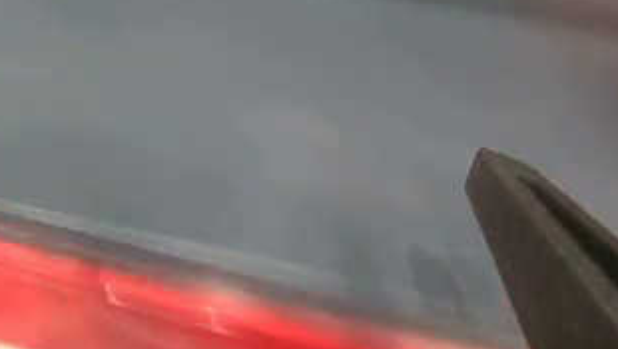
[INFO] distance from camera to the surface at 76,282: 0.18 metres
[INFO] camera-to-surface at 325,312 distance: 0.19 metres
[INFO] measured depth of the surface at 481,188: 0.13 metres
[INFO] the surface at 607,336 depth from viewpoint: 0.09 metres
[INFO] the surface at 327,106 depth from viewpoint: 0.23 metres
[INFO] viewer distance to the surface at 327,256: 0.19 metres
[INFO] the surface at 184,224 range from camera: 0.19 metres
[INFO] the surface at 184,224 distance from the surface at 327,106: 0.07 metres
